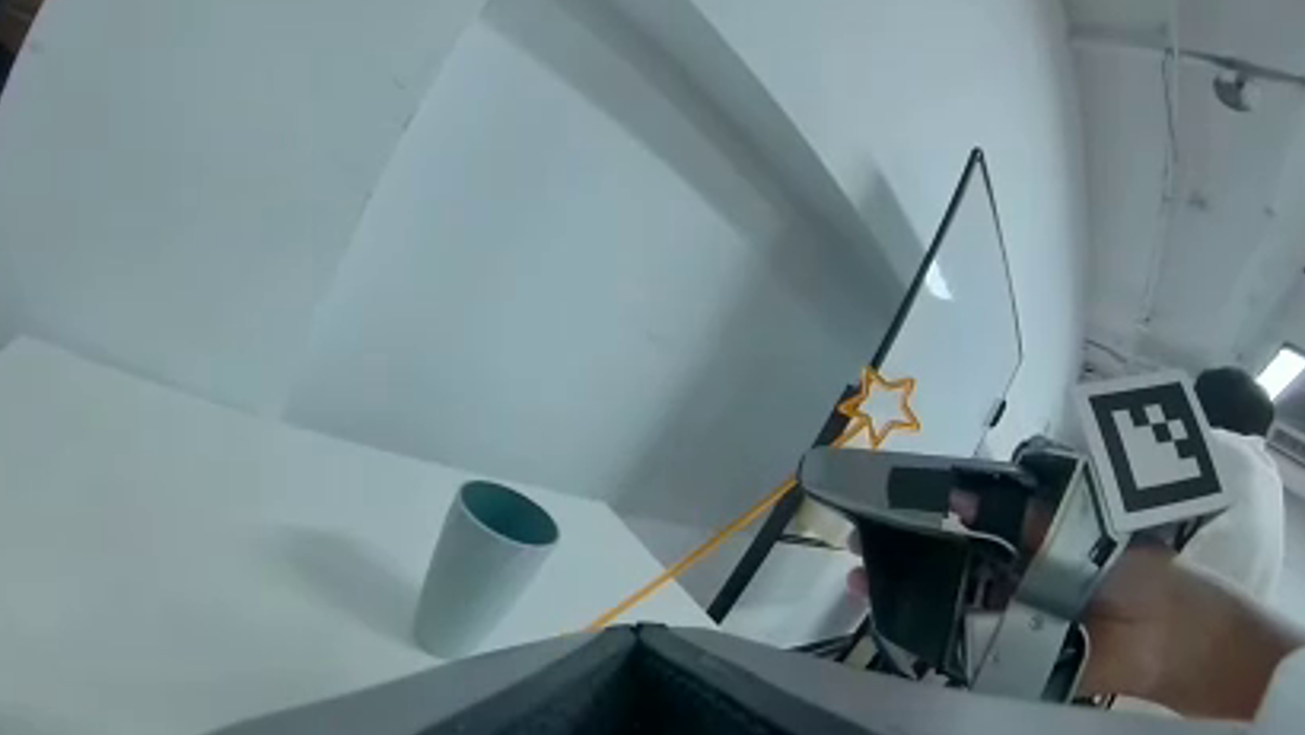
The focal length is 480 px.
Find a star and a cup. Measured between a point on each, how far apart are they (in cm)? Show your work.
Star: at (867, 405), depth ≈ 25.3 cm
Cup: at (494, 542), depth ≈ 29.1 cm
Difference across the image ≈ 23.5 cm
Depth difference = 29.1 - 25.3 = 3.8 cm
Straight-line distance = sqrt(difference across the image^2 + depth difference^2) = sqrt(23.5^2 + 3.8^2) = 23.8 cm
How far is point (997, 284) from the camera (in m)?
1.086
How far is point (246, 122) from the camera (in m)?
0.349
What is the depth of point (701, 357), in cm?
103.8
